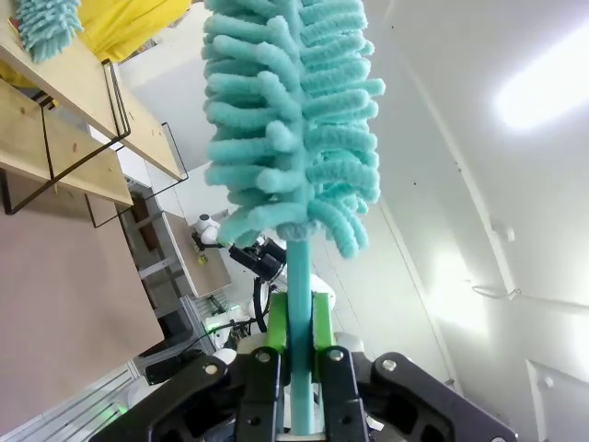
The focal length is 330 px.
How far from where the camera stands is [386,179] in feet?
11.198

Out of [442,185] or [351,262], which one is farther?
[351,262]

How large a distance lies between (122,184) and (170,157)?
17.8 cm

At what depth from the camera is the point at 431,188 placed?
257.3cm

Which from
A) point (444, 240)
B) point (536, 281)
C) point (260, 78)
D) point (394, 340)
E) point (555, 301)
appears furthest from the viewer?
point (394, 340)

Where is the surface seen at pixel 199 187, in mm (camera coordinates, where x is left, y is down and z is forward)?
(762, -308, 2563)

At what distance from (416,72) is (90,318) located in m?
2.302

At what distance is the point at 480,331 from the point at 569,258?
4.827 ft

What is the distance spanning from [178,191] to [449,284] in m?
2.548

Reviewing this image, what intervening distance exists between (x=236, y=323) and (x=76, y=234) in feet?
4.639

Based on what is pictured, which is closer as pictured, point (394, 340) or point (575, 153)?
point (575, 153)

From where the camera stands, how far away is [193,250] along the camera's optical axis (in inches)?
93.57

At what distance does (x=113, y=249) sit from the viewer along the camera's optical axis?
101.7 centimetres

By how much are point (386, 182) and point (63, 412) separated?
11.122ft

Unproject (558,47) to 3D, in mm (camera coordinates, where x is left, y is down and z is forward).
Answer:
(-1069, -727, 903)

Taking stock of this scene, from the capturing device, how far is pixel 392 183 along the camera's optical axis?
333.8 centimetres

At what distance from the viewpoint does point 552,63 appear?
0.978m

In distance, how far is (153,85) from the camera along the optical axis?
74.93 inches

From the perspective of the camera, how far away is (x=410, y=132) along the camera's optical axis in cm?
249.7

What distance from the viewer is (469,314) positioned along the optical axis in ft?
8.794

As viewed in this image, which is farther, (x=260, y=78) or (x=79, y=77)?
(x=79, y=77)

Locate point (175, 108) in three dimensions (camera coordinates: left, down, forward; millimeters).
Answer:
(920, -904, 2340)

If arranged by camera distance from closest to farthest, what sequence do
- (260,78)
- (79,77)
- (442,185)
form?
(260,78) → (79,77) → (442,185)
